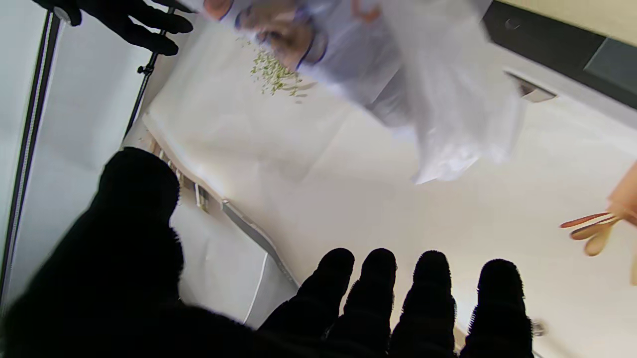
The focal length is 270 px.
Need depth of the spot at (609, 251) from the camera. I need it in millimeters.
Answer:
411 millimeters
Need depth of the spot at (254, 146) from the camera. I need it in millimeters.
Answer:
661 millimeters
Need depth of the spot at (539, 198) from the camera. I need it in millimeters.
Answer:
448 millimeters
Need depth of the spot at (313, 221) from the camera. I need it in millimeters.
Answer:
573 millimeters
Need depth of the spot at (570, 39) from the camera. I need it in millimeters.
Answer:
427 millimeters
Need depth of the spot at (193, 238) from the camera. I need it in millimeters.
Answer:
764 millimeters
